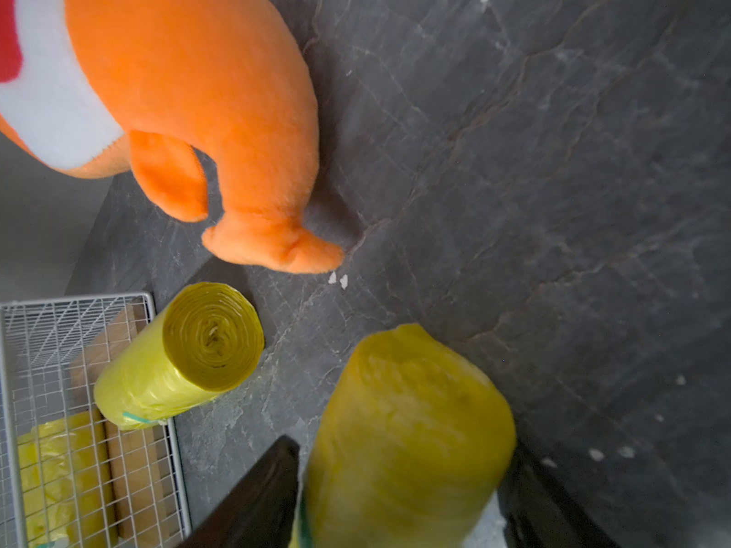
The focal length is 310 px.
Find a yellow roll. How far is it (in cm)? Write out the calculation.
Location: (193, 355)
Endpoints: (145, 328), (216, 397)
Apparent size = sqrt((216 - 145)**2 + (397 - 328)**2) = 99 px
Physical size ~ 4.8 cm
Distance = focal length * physical size / apparent size = 310 * 4.8 / 99 = 15.0 cm
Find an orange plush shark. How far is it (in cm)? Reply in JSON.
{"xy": [114, 84], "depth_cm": 11.7}
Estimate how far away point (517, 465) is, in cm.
8.0
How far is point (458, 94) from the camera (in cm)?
10.4
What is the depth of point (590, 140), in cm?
8.4
